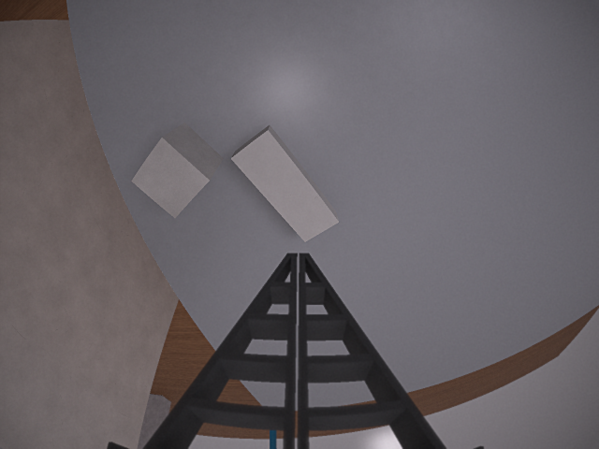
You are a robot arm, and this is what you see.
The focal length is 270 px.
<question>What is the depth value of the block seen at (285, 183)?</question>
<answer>approx. 7.5 inches</answer>
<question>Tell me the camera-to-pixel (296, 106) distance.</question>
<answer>approx. 6.9 inches</answer>
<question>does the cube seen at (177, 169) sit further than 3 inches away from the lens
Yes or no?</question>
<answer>yes</answer>
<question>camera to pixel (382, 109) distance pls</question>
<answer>approx. 7.0 inches</answer>
